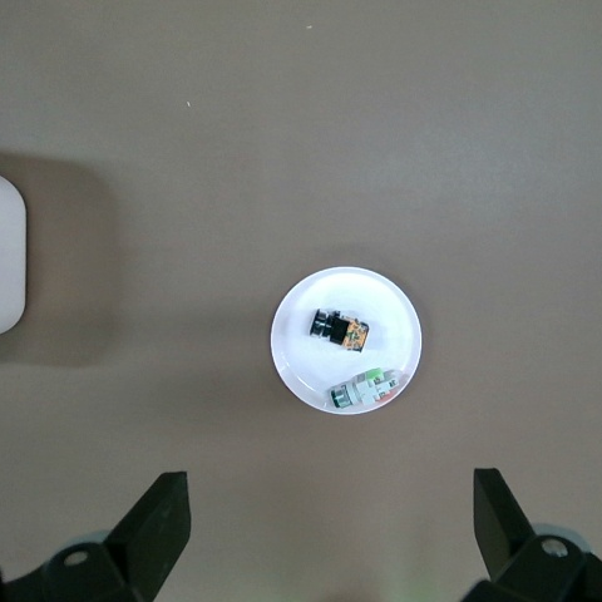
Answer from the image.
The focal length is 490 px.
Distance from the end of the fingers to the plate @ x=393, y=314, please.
17.5 in
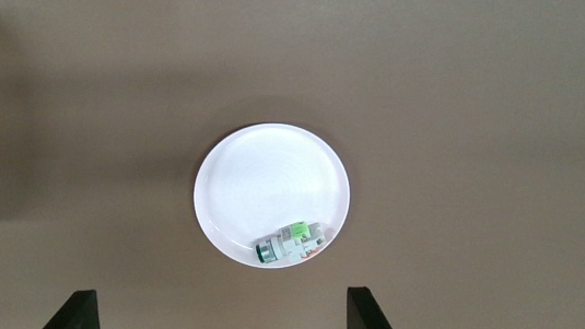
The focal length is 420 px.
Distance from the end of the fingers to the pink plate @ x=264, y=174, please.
13.7 in
